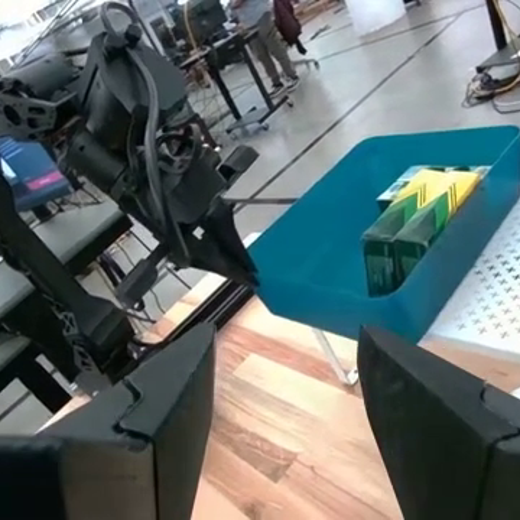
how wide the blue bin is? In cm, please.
approx. 27 cm
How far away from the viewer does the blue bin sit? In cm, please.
approx. 52 cm
